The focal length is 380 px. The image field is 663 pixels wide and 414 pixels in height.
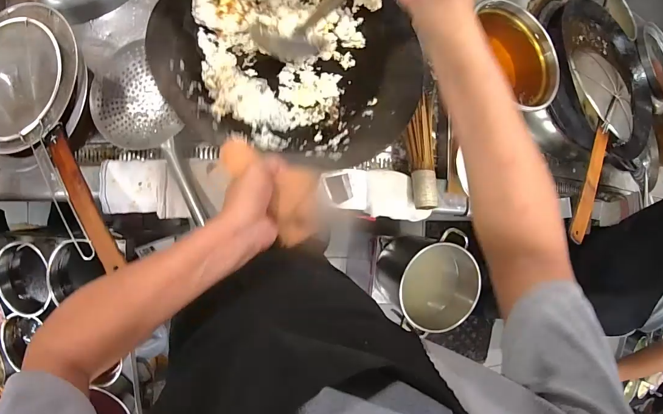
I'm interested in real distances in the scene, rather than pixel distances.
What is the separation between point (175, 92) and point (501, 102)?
1.416ft

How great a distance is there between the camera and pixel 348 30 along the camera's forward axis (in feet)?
2.145

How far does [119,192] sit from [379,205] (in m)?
0.535

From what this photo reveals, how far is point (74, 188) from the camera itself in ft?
1.677

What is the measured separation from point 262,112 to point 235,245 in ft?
0.984

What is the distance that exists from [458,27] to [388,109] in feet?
1.134

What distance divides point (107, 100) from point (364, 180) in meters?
0.572

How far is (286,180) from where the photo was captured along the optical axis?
431 mm

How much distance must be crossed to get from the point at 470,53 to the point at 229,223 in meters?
0.266

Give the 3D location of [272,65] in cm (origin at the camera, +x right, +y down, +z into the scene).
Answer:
(-10.2, -25.4, 63.1)

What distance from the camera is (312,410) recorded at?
0.740 ft

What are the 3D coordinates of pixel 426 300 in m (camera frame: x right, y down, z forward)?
(0.300, 0.288, 1.122)

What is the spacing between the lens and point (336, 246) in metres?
1.539

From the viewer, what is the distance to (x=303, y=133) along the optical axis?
0.595m

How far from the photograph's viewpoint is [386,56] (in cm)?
64.9

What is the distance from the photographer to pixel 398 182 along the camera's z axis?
78.2 centimetres

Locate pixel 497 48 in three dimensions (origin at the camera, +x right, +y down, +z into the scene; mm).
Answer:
(372, -353, 720)

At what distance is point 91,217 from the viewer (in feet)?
1.634

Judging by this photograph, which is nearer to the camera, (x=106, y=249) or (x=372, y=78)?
(x=106, y=249)
